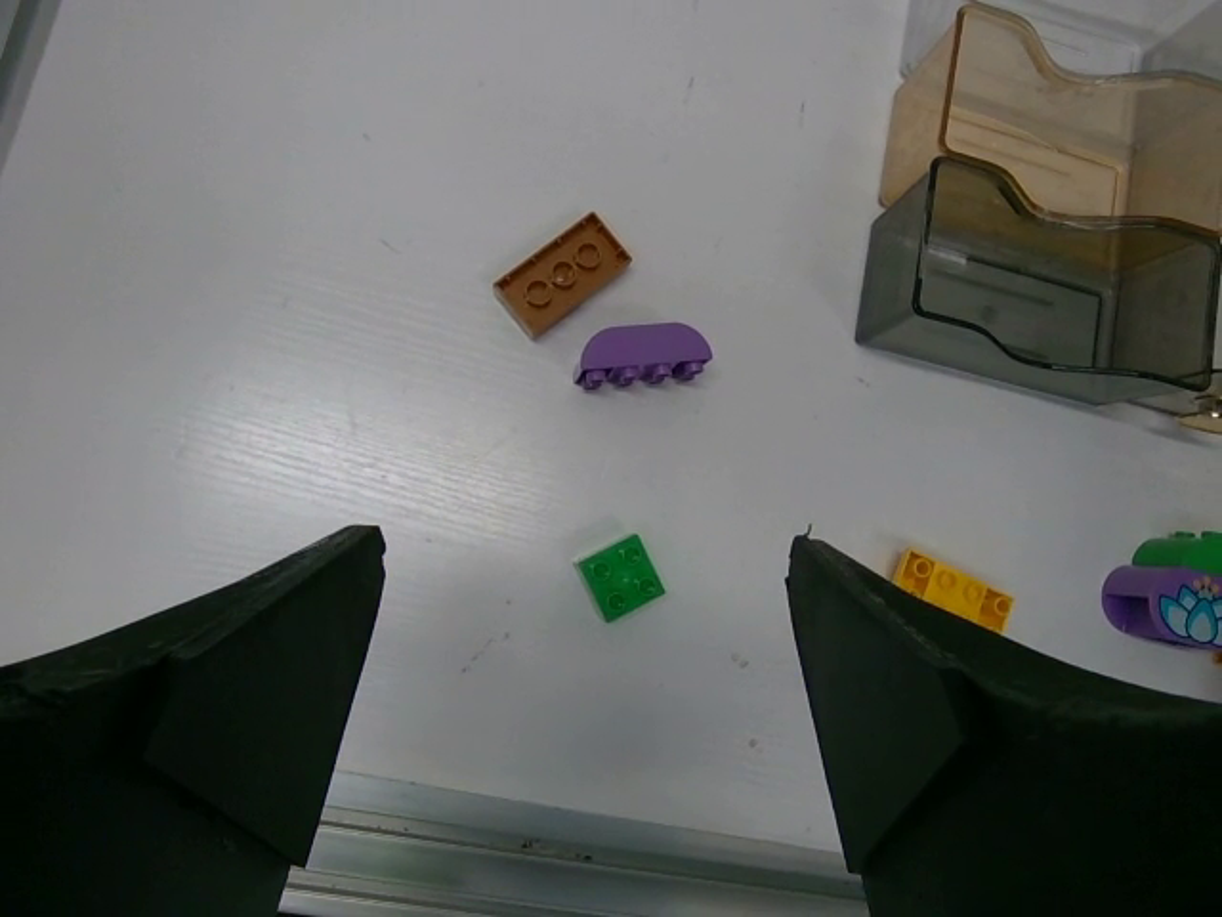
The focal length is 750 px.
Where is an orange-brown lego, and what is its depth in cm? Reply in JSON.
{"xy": [583, 258], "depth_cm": 37.2}
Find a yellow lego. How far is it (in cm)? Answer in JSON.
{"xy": [927, 577], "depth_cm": 37.5}
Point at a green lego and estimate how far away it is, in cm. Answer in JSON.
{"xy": [621, 577], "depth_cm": 34.8}
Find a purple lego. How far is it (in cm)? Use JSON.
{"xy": [621, 354], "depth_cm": 34.6}
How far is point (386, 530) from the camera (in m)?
0.35
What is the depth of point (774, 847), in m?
0.37
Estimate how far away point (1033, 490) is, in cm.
40.9
